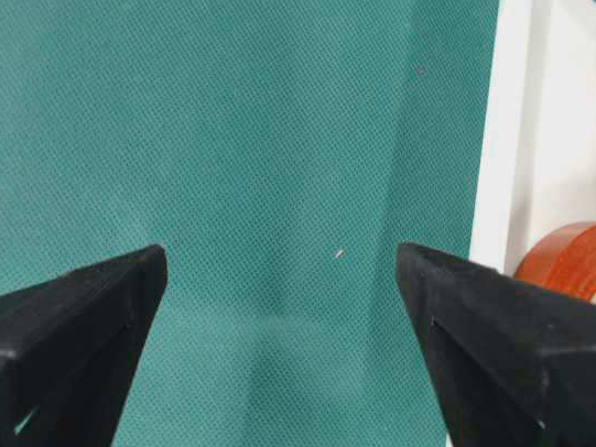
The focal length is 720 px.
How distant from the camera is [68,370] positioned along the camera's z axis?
10.5 centimetres

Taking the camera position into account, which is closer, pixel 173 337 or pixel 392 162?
pixel 173 337

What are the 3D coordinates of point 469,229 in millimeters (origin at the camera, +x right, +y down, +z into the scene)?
(60, 2, 252)

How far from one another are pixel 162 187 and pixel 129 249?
0.87 inches

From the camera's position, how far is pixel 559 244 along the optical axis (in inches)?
9.49

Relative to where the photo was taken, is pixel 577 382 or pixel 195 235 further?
pixel 195 235

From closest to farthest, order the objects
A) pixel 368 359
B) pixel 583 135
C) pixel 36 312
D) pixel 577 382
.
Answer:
pixel 577 382
pixel 36 312
pixel 368 359
pixel 583 135

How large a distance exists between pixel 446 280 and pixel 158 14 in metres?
0.150

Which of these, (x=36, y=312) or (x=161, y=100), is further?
(x=161, y=100)

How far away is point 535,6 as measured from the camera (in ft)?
0.866

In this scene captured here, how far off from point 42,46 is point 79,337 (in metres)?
0.140

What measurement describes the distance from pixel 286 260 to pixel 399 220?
42 mm

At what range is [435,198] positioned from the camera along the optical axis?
25.0 centimetres

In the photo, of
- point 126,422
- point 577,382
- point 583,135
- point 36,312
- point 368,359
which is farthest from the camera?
point 583,135

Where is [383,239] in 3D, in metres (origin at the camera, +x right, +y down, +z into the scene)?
(0.029, 0.005, 0.243)

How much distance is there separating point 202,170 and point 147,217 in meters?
0.023

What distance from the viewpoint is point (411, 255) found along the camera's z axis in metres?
0.145

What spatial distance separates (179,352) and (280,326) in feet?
0.110

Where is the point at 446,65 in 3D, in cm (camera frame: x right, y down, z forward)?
(5.3, -5.6, 25.5)

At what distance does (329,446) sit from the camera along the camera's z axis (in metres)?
0.232

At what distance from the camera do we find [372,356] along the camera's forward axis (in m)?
0.238

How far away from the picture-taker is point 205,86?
232mm

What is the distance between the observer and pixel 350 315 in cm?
23.7
